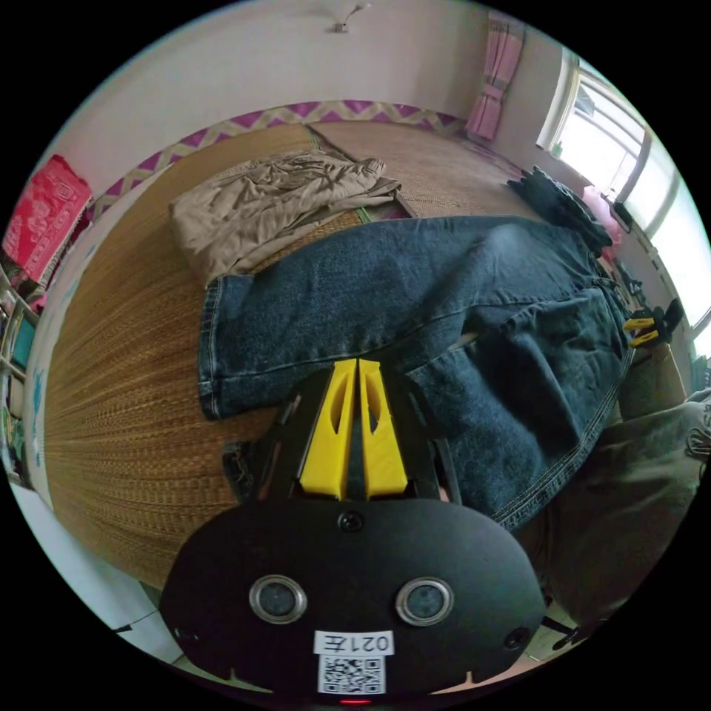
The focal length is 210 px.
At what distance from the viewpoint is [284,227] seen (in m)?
0.244

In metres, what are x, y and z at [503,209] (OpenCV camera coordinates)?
(0.416, -0.445, 0.420)

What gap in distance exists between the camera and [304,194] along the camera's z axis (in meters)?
0.259

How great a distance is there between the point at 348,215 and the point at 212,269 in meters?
0.230

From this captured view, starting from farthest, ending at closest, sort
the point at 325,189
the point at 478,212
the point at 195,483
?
the point at 478,212, the point at 325,189, the point at 195,483

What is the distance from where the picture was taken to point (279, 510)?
0.158 ft

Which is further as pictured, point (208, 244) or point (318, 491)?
point (208, 244)

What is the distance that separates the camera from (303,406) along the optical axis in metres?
0.091

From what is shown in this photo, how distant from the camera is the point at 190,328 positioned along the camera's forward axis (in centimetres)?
21.4

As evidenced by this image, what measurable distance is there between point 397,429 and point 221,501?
0.200 m

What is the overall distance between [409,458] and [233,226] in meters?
0.325

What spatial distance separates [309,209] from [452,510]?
1.151 ft

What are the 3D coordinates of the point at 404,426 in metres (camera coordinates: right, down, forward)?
(0.018, 0.026, 0.082)

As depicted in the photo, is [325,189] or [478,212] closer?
[325,189]

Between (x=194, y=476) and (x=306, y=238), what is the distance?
1.098 feet

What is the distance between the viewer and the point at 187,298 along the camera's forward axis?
23.0 cm

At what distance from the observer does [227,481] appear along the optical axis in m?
0.159

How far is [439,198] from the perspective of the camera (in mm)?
379

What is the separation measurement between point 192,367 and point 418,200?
1.653 ft

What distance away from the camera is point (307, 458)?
0.229 ft

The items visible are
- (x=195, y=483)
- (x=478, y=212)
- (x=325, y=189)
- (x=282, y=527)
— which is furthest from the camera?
(x=478, y=212)

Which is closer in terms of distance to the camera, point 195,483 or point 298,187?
point 195,483

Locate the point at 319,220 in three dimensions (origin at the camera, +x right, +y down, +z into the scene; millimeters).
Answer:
(-63, -223, 280)
